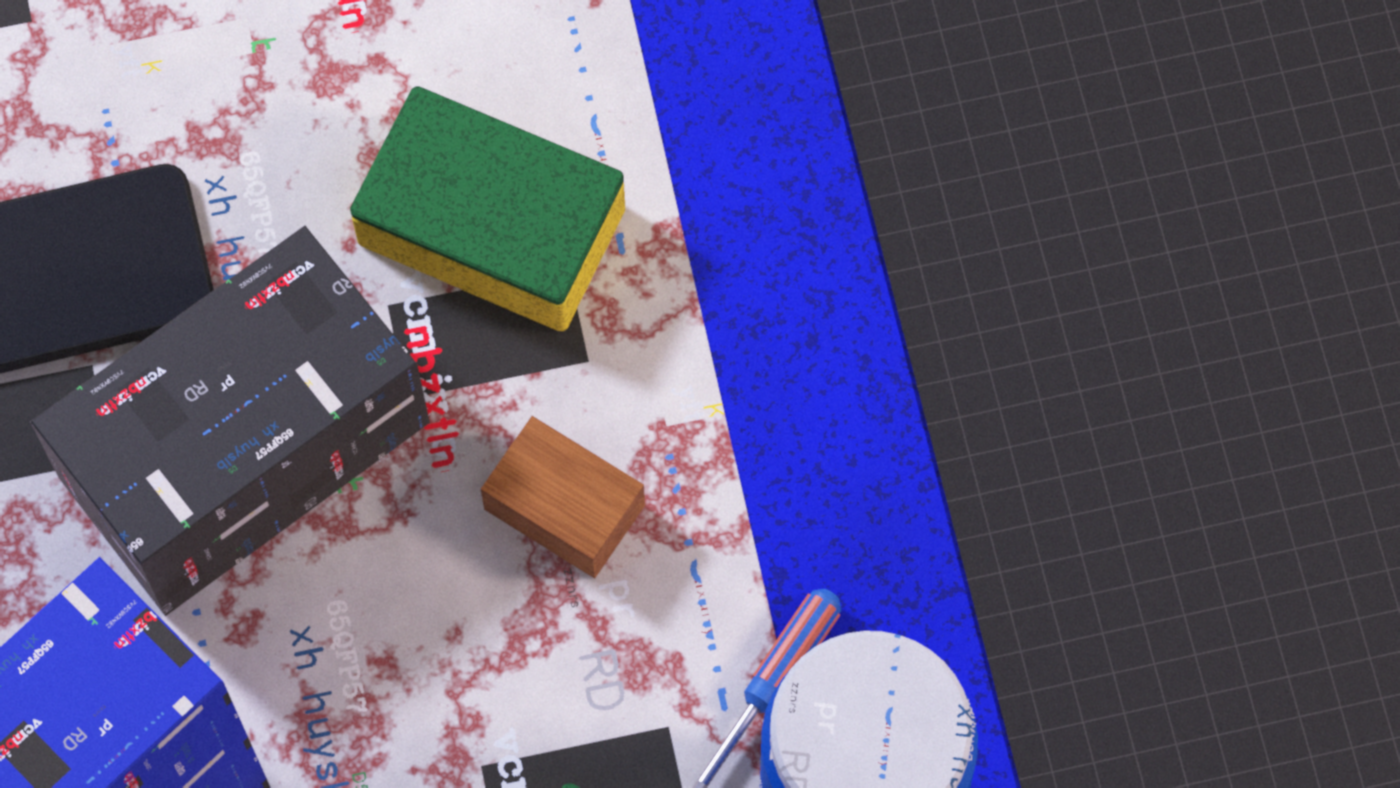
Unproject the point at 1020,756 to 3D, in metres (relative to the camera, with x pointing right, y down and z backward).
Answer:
(0.195, 0.220, -2.467)

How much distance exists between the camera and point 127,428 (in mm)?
1531

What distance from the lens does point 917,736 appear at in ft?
4.634

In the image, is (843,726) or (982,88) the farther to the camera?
(982,88)

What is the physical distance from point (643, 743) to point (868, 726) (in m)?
0.172

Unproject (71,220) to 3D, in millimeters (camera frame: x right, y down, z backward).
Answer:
(-252, -70, -1627)

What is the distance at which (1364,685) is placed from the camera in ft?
8.138

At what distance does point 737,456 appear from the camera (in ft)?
5.258

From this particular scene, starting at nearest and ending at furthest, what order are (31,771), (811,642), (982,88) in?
1. (31,771)
2. (811,642)
3. (982,88)

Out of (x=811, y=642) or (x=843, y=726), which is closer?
(x=843, y=726)

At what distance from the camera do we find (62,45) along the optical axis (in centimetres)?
166.1

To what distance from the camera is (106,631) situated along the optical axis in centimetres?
140.9

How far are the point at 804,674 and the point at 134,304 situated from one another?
1.158ft

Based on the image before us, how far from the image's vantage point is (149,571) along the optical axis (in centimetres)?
152.7

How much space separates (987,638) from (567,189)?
0.949m

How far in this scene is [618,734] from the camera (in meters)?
1.565

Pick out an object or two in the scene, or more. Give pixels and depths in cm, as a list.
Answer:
- box [234, 419]: 153.2 cm
- block [563, 496]: 156.9 cm

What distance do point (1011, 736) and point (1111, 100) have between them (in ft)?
1.399
